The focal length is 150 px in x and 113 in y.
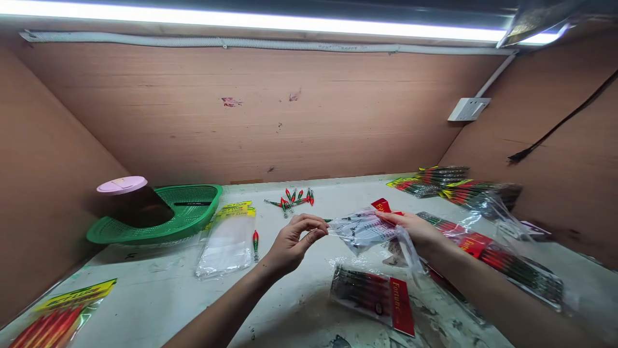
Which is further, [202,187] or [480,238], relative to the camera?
[202,187]

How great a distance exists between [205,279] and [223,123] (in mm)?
514

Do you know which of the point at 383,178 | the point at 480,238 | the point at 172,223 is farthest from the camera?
the point at 383,178

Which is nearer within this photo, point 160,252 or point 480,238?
point 480,238

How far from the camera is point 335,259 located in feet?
1.195

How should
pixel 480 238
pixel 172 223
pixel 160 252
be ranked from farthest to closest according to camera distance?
1. pixel 172 223
2. pixel 160 252
3. pixel 480 238

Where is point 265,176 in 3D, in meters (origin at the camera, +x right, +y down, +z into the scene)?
(-0.149, 0.009, 0.591)

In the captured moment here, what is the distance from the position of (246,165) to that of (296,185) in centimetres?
23.5

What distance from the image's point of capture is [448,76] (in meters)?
0.435

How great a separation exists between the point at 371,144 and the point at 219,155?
54.2 centimetres

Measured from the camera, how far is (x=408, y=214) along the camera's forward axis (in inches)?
10.88

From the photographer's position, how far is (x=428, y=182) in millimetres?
635

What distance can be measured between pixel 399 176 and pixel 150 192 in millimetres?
965

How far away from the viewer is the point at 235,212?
19.81 inches

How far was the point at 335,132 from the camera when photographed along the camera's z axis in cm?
50.5

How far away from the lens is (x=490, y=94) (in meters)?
0.468

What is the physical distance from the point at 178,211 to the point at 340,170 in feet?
2.106

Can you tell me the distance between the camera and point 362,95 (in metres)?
0.437

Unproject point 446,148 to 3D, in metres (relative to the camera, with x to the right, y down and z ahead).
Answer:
(0.585, -0.144, 0.623)

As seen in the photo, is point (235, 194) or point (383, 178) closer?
point (235, 194)

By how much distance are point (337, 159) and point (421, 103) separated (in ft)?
1.148

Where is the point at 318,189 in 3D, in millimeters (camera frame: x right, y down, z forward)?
(60, 81, 644)

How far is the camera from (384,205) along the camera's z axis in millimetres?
308
